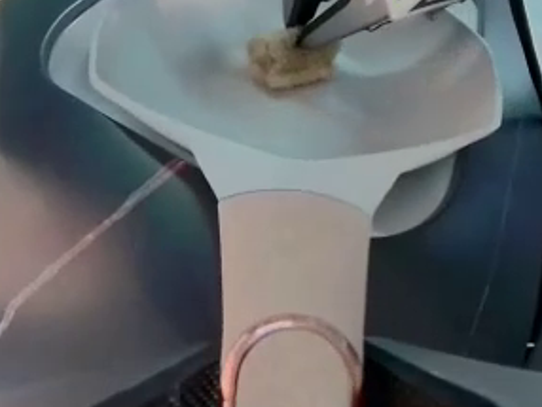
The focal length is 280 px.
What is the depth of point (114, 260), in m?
0.110
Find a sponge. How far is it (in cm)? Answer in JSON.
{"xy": [290, 61], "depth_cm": 23.4}
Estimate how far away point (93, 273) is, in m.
0.107
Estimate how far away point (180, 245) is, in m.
0.118
